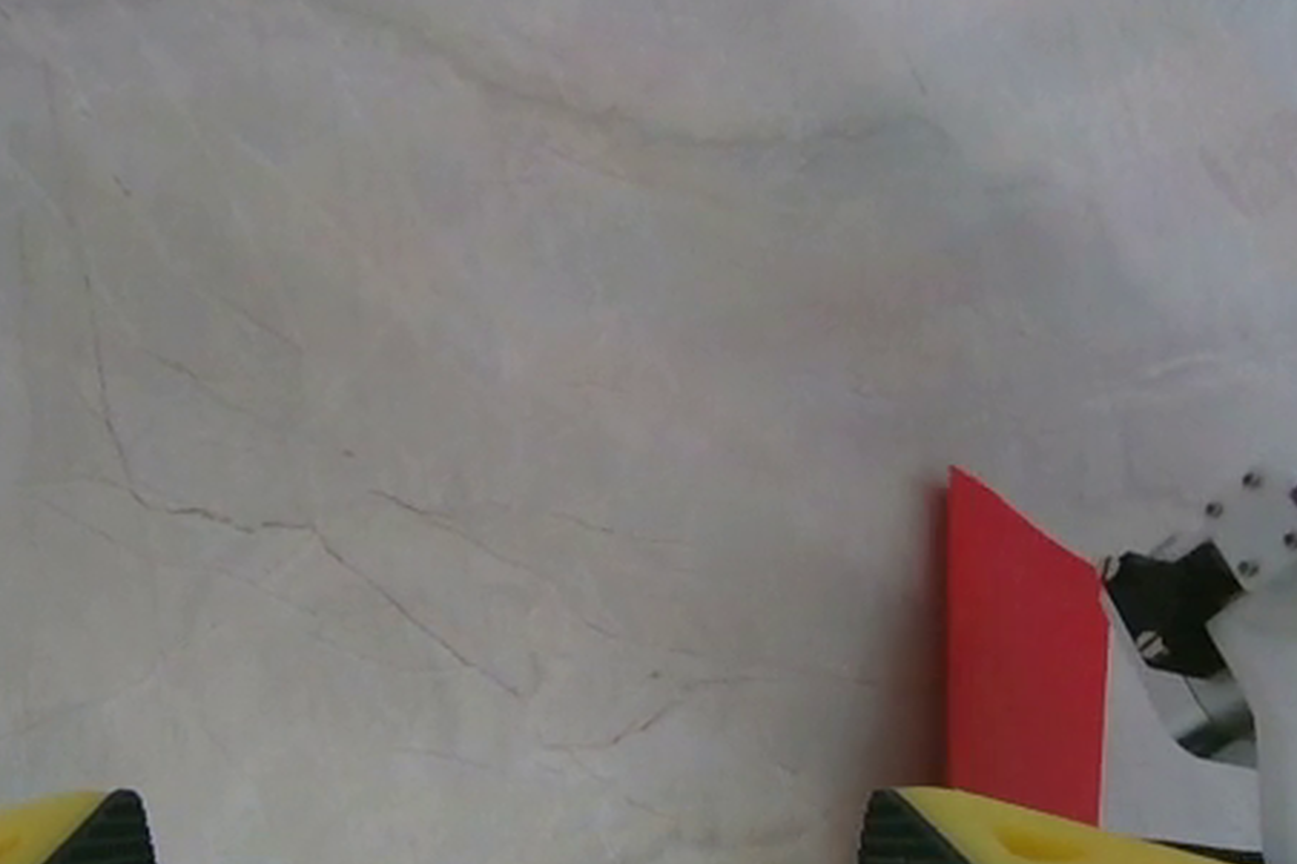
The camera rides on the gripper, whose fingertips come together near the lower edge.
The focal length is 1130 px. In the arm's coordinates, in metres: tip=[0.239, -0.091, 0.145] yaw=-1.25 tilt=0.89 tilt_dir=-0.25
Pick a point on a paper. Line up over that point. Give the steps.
Paper: at (1020, 655)
Where the gripper would land: (91, 785)
Gap right in the picture ~ 0.257 m
Gap up in the picture ~ 0.028 m
Picture right, in the arm's axes = (cos(yaw), sin(yaw)) = (cos(-1.25), sin(-1.25)) = (0.315, -0.949)
Picture up, in the arm's axes = (-sin(yaw), cos(yaw)) = (0.949, 0.315)
Move = gap right * picture right + gap up * picture up = 0.257 * (0.315, -0.949) + 0.028 * (0.949, 0.315) = (0.108, -0.235) m
Goal = tip + move = (0.239, -0.091) + (0.108, -0.235) = (0.347, -0.326) m
Length of the move = sqrt(0.108**2 + (-0.235)**2) = 0.259 m
Already lined up (within 0.02 m)? 0.259 >= 0.02, so no
